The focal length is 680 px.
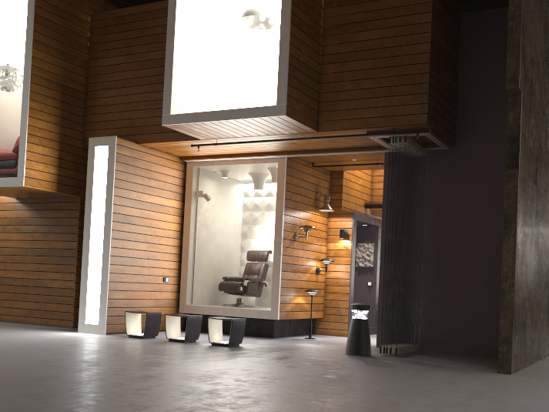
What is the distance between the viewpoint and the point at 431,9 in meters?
9.09

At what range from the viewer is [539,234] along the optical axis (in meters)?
9.01

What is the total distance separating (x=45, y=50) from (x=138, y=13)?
160 cm

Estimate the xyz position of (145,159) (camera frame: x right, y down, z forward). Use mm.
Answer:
(-2115, -745, 11478)

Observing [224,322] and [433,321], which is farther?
[224,322]

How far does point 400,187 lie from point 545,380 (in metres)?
3.33

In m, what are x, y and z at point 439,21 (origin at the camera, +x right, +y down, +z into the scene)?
(2.24, -2.50, 9.38)

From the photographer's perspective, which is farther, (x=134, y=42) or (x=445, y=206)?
(x=134, y=42)

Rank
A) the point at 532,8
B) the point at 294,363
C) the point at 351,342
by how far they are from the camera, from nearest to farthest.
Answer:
the point at 294,363 → the point at 532,8 → the point at 351,342

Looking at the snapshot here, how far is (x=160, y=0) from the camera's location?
12384 millimetres

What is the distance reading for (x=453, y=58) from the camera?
10022 mm

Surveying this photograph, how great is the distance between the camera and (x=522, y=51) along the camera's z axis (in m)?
7.74

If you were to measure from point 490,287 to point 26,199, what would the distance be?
26.6ft

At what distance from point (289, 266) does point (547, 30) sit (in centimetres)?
530

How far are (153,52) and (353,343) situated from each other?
18.9 ft

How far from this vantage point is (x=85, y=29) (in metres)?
12.1

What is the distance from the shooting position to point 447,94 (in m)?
9.74

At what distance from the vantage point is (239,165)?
1190cm

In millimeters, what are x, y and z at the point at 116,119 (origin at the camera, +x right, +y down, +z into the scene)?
(-2590, -1405, 11616)

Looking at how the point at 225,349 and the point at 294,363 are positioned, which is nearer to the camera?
the point at 294,363

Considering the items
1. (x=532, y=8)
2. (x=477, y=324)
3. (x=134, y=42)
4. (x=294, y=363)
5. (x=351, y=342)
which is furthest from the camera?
(x=134, y=42)

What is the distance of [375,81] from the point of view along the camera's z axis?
9.35 metres

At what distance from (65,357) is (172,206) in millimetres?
4998
